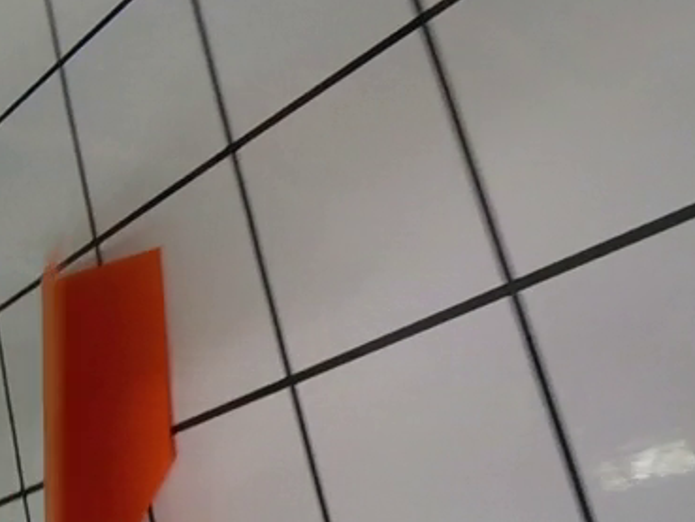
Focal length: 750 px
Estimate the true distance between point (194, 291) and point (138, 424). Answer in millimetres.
69 millimetres
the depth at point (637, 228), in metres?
0.209 metres
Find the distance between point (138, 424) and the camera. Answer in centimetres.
34.2 centimetres
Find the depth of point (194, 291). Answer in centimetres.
32.5 centimetres
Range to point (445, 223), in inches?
9.8 inches
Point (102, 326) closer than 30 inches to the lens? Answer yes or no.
yes
